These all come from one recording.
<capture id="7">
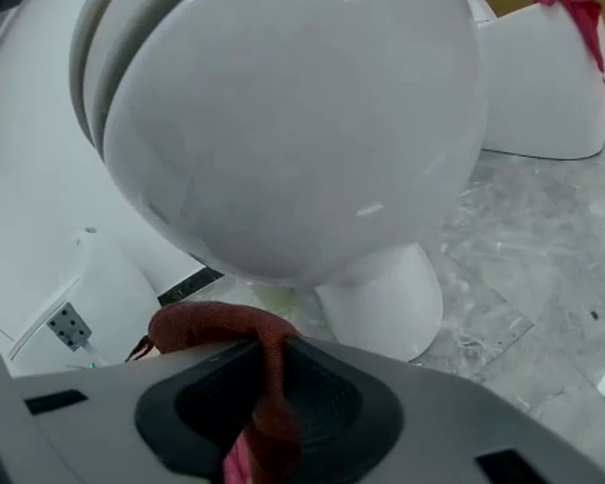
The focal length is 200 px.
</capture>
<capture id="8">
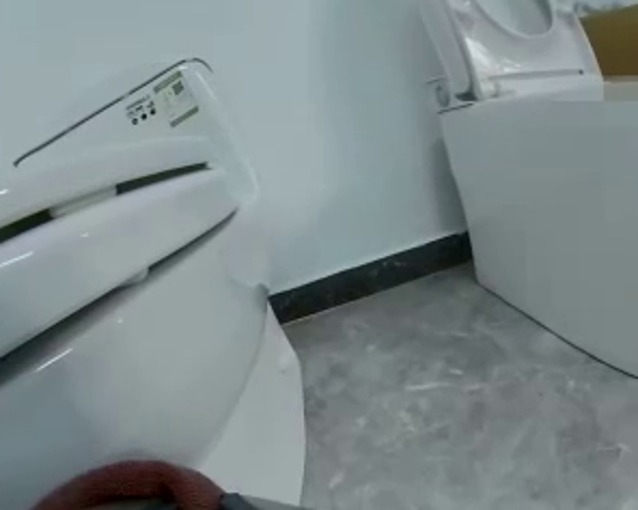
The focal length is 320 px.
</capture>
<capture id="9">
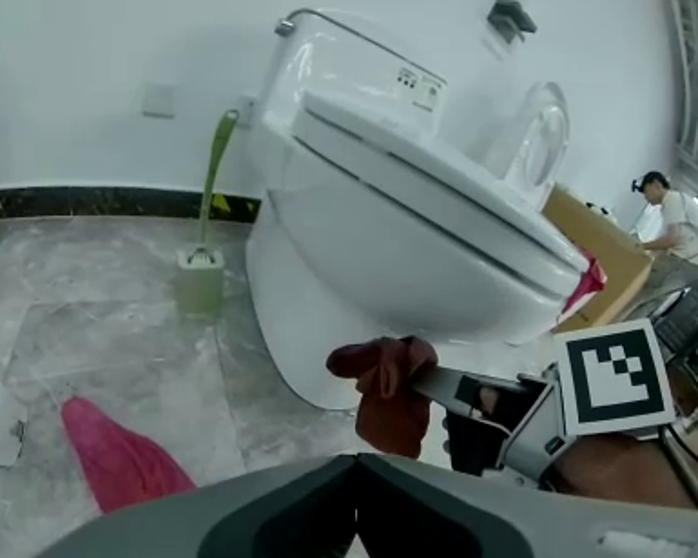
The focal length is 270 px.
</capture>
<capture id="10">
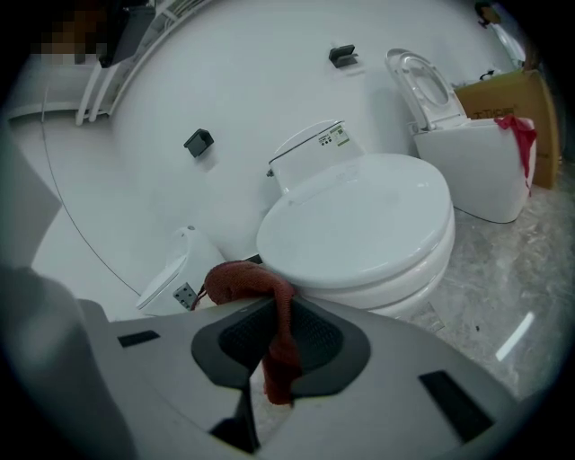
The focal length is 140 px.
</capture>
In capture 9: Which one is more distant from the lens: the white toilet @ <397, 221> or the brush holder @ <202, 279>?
the brush holder

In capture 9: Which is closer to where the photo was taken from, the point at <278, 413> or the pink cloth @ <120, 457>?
the pink cloth @ <120, 457>

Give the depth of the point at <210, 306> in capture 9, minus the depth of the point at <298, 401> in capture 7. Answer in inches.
18.3 inches

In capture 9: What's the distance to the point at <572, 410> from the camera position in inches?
4.4 inches

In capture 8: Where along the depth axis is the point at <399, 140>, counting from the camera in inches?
35.9 inches

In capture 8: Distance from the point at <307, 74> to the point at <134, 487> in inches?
35.9 inches

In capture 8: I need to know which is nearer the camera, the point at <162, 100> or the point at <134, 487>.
the point at <134, 487>

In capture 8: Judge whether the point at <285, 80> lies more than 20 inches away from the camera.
yes

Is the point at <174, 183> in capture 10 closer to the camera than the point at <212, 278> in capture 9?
no

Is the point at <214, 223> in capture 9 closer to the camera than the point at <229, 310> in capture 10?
no

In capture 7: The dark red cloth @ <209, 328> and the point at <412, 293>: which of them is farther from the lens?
the point at <412, 293>

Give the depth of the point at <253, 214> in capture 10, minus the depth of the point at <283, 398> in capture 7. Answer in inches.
35.3 inches

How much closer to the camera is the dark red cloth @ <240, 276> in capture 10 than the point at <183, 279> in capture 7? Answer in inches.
34.9 inches

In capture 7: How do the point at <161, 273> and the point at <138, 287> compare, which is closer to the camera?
the point at <138, 287>

